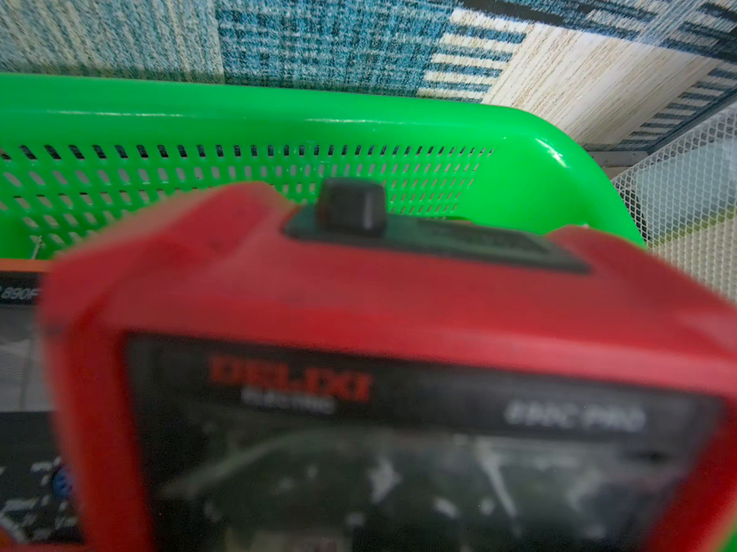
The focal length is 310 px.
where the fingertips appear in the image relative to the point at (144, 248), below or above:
below
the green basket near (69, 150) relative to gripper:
left 11.9 centimetres; up 7.3 centimetres; forward 6.1 centimetres
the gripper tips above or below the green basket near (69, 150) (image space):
below
